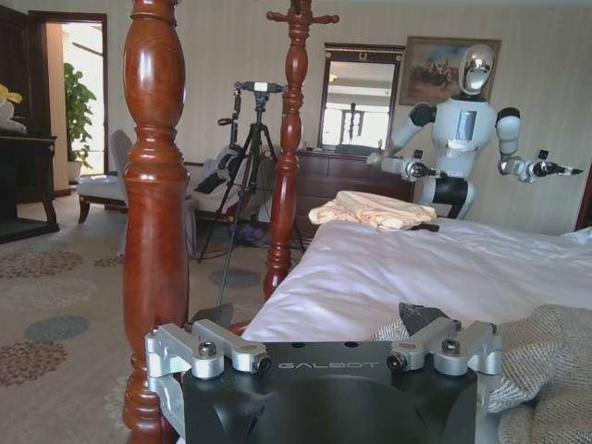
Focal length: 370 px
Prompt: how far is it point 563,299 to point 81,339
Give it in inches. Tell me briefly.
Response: The distance of point 563,299 from point 81,339 is about 68.0 inches.

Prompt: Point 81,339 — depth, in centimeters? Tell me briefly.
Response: From the viewpoint of this photo, point 81,339 is 156.0 centimeters away.

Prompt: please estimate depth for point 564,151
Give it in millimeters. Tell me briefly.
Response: The camera sees point 564,151 at a depth of 3319 millimeters.

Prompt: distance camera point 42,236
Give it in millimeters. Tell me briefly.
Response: The camera sees point 42,236 at a depth of 2967 millimeters.

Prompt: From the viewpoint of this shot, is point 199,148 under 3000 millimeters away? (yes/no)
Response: No.

